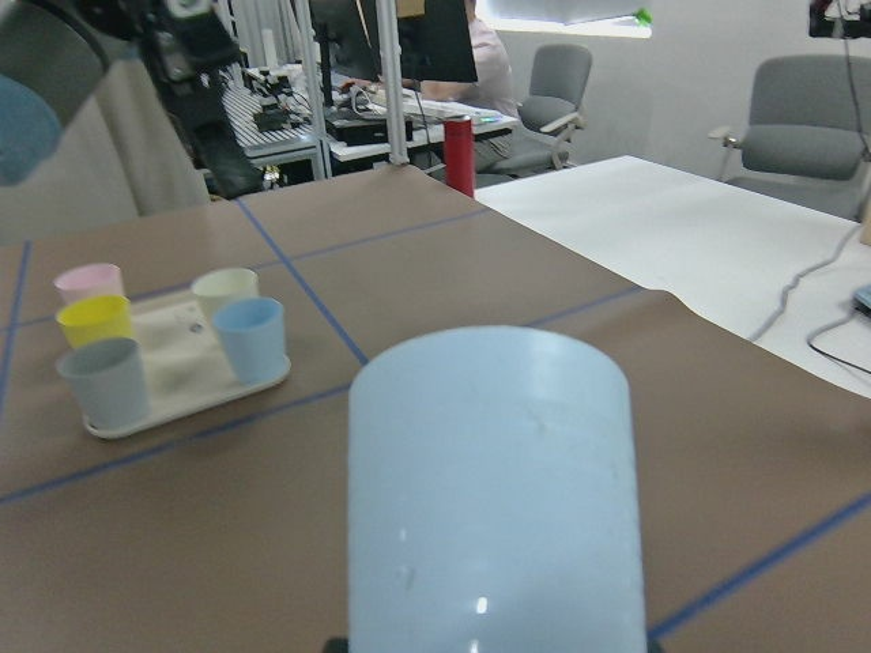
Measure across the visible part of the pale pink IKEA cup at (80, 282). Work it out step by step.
Physical size ≈ 8.3 cm
Edge pixels: (57, 286), (121, 277)
Size in the image = √((121 − 57)² + (286 − 277)²) = 65 px
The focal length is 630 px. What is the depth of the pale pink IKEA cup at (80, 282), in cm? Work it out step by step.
Distance = focal length × physical size / size in the image = 630 × 8.3 / 65 = 80.4 cm
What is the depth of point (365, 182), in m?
1.388
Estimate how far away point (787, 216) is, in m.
1.323
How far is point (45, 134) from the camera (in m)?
0.447
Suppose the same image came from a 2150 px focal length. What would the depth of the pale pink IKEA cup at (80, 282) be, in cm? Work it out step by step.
Distance = focal length × physical size / size in the image = 2150 × 8.3 / 65 = 274.5 cm
